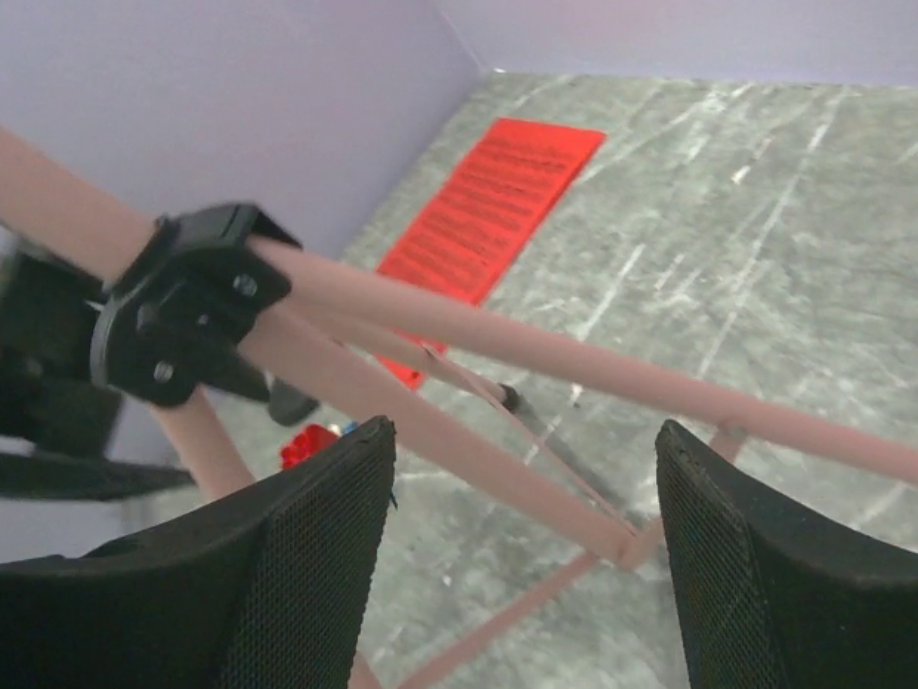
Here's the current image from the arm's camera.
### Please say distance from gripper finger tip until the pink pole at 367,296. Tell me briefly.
Measured from the fingertips, the pink pole at 367,296 is 2.4 inches away.

